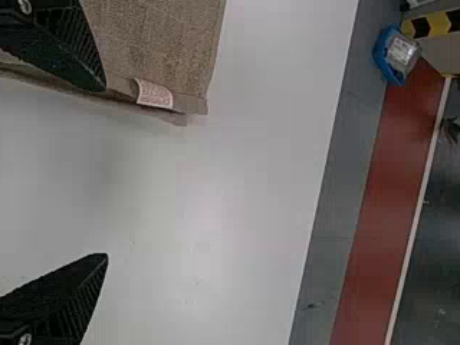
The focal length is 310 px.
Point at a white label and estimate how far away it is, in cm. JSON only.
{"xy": [155, 97], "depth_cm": 22.7}
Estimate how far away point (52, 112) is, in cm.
20.9
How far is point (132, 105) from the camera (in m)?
0.23
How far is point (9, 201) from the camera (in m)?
0.20
